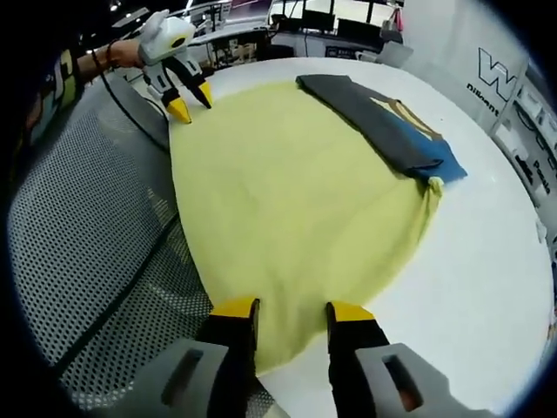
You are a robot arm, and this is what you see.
Estimate the distance from the camera to point 193,134. Use centimetres.
Answer: 21.0 centimeters
depth from camera for point 372,271
Use centimetres.
Answer: 12.6 centimeters
Compared with point 312,117, is point 289,257 closer to the camera?
Answer: yep
Judging by depth only, is point 426,286 nearer to the viewer than point 189,94?
Answer: yep
Straight-line distance, point 372,271 to point 294,337, in centimetres?
Answer: 7.5 centimeters
How far is point 289,257 away from point 193,134, in centimetres?
Answer: 21.0 centimeters
